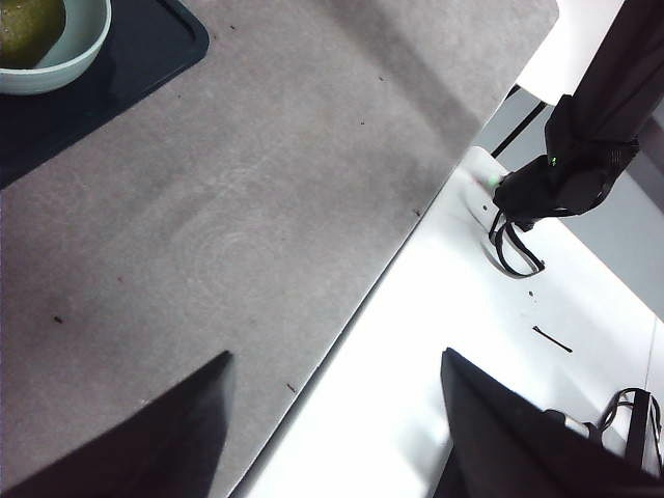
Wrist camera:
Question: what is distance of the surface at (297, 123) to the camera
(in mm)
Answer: about 443 millimetres

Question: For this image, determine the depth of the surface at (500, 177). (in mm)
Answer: about 571 millimetres

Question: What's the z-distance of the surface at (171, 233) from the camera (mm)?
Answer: about 346 millimetres

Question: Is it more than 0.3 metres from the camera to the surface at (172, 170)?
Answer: yep

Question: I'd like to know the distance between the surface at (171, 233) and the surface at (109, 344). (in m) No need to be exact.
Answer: about 0.09 metres

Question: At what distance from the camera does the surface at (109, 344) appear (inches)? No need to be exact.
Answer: about 12 inches

